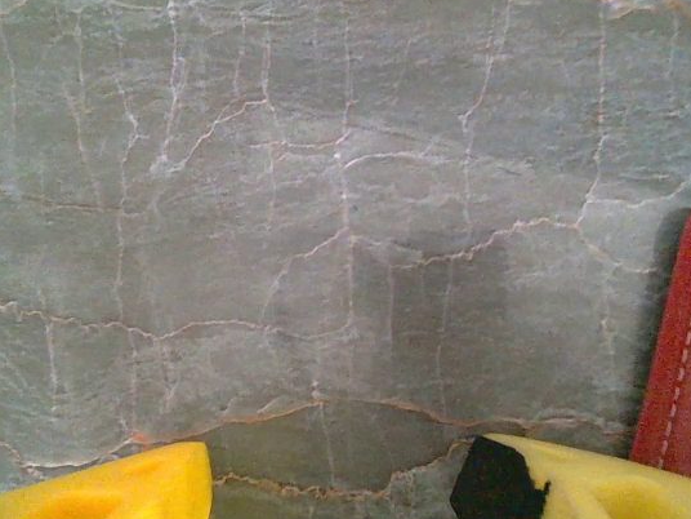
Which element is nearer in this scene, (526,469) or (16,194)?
(526,469)

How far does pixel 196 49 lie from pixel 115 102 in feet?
0.065

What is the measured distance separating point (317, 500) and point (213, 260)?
4.9cm

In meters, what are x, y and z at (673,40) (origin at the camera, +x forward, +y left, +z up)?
(0.088, -0.057, 0.038)

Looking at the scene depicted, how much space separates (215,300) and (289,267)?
16 millimetres

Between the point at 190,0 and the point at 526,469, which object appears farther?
the point at 190,0

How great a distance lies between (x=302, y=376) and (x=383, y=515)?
2.9cm

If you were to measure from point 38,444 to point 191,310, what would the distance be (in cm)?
4.3

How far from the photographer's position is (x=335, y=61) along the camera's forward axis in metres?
0.097

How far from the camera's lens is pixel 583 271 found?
8.8 centimetres

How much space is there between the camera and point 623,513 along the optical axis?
0.231 ft

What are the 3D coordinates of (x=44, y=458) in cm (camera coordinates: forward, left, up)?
(10.1, 6.1, -4.0)

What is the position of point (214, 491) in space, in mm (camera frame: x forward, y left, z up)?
(95, 25, -44)

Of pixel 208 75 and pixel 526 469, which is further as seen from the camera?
pixel 208 75

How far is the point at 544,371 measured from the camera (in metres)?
0.088

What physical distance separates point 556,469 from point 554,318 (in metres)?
0.026

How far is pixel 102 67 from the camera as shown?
10.4cm

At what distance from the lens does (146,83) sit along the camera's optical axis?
102 millimetres

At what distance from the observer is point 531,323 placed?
89mm

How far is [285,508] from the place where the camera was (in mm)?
93

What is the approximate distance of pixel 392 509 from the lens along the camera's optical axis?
9.0 cm
